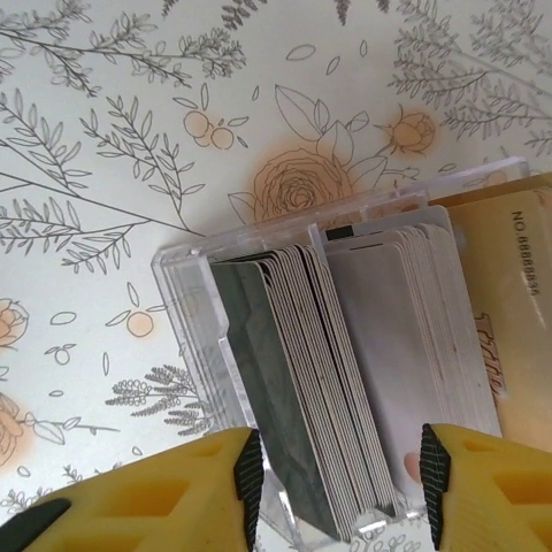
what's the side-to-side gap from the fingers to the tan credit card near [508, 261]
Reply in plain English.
Close to 0.050 m to the right.
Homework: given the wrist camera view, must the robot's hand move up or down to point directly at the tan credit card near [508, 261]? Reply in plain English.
Needs to go up.
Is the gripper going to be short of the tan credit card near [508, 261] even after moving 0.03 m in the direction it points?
yes
